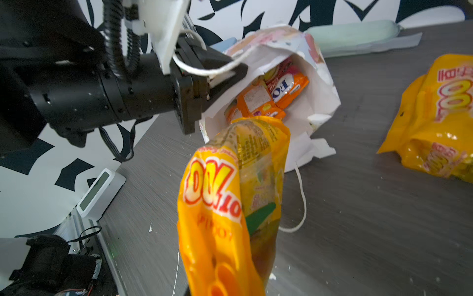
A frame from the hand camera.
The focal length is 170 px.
how far left-right is the yellow packet at (422, 123) relative to the hand
In cm, please.
23.7 centimetres right

In the tool frame, what's the up/down move from the current aim to the orange snack packet at (284, 79), in cm?
5.7 centimetres up

Which direction, left or right, aligns the end effector with the orange snack packet at (284, 79)?
right

how far ahead along the gripper direction is the orange snack packet at (284, 79)
In cm, please.
around 27.0 centimetres

